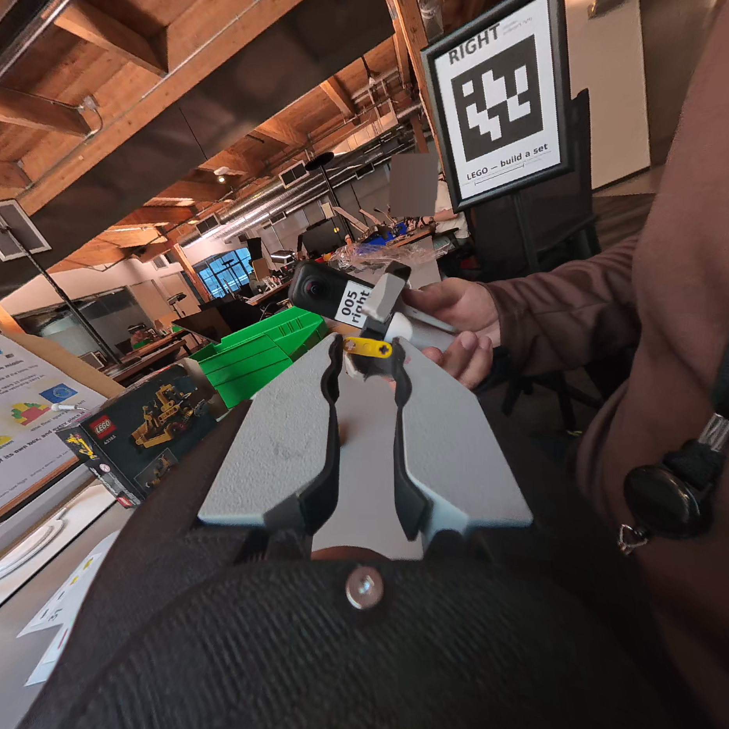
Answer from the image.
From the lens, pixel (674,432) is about 15.0 centimetres away.
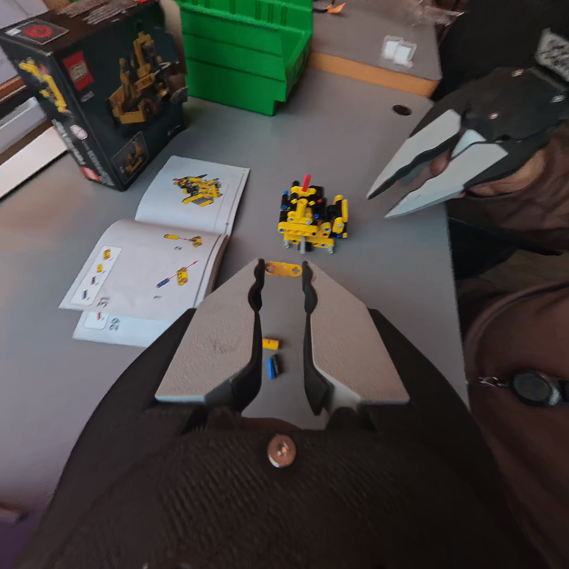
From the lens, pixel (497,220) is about 34.2 centimetres away.
